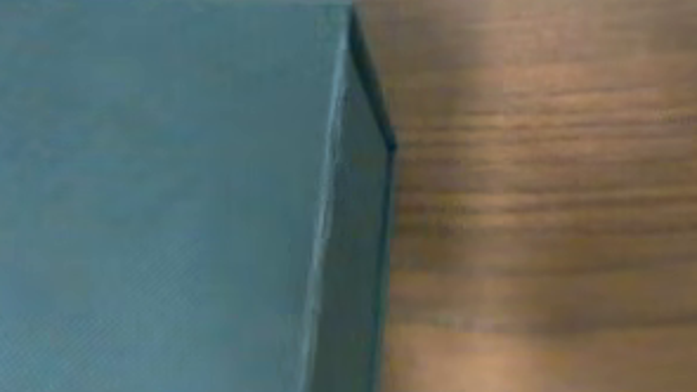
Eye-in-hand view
(1) Could you estimate how far the spot at (393, 123) is from the camera? Measure in meters.
Solution: 0.239m
(2) Which is closer: the spot at (57, 147), the spot at (568, 95)?
Solution: the spot at (57, 147)
(3) From where this photo was taken, how far away is the spot at (209, 69)? Measure in meters.
Solution: 0.159m
(4) Tell me the distance from the viewpoint to the spot at (171, 341). Measure in meters.
Solution: 0.144m
(5) From where this photo was taken, how far away is the spot at (119, 64)? Measure in meters.
Solution: 0.163m
(6) Determine the distance from the spot at (57, 147) to the spot at (209, 69). Measure in meters.
Solution: 0.032m
(7) Please report the distance between the lens and the spot at (147, 57). Measure in meters.
Solution: 0.163m
